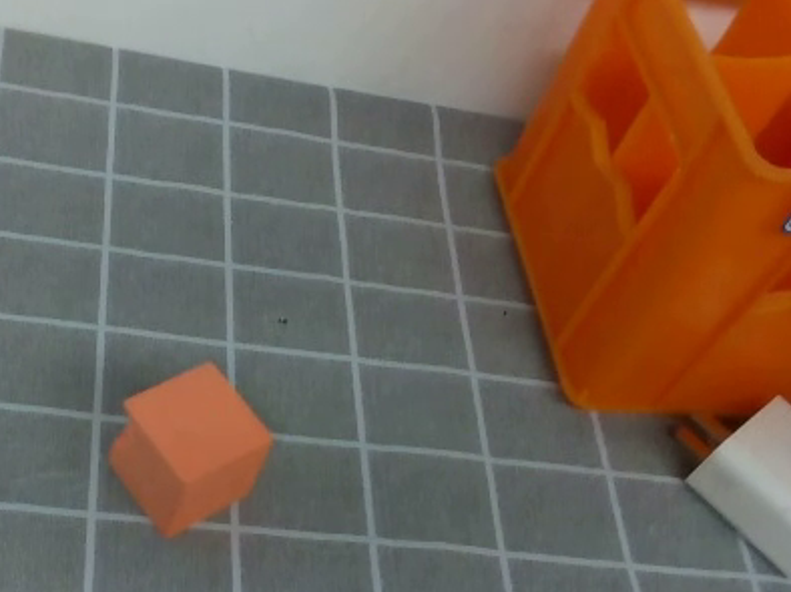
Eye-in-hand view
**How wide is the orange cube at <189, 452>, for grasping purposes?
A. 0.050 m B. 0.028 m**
A. 0.050 m

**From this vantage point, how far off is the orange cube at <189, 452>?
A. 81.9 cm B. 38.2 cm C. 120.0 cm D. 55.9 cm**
B. 38.2 cm

